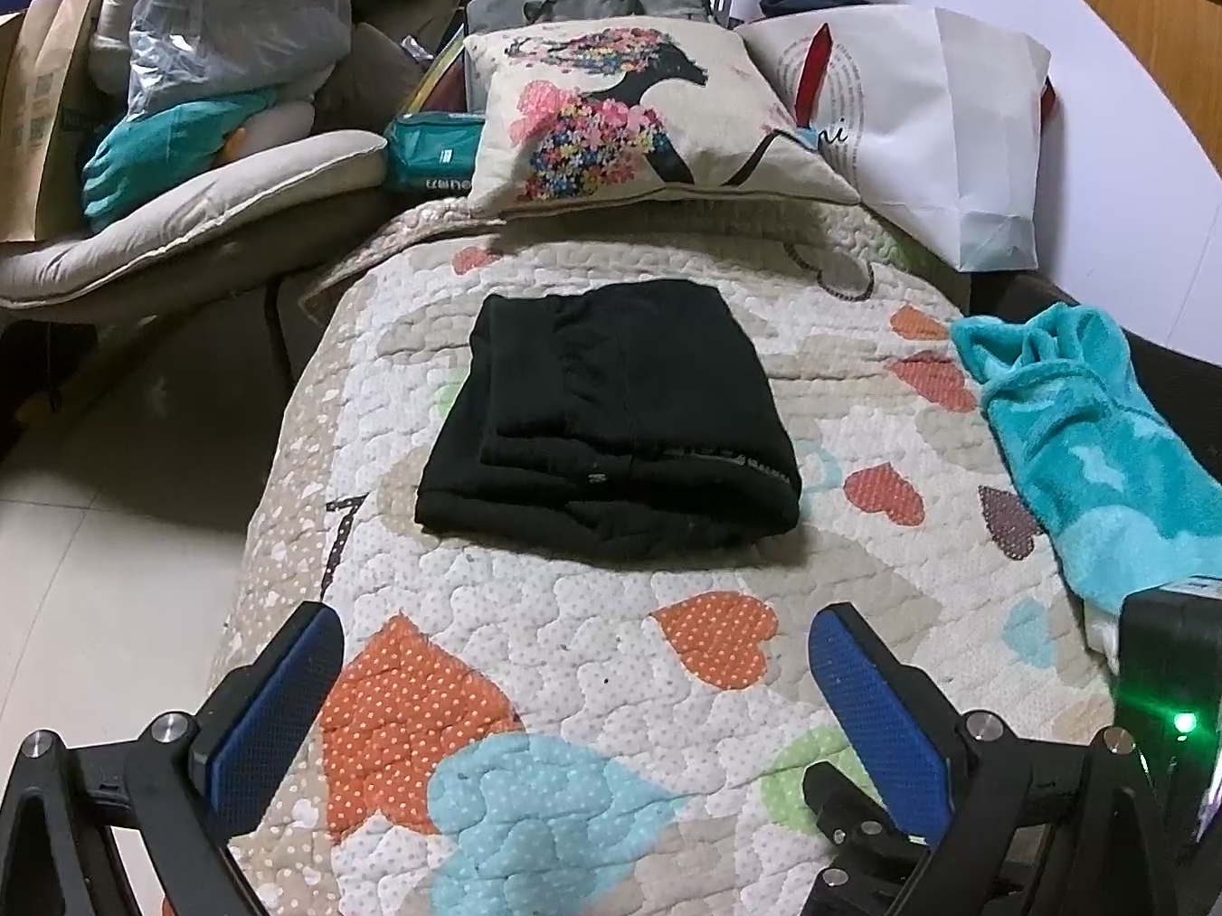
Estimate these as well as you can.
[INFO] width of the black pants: 0.18 m
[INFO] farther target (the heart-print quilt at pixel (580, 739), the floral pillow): the floral pillow
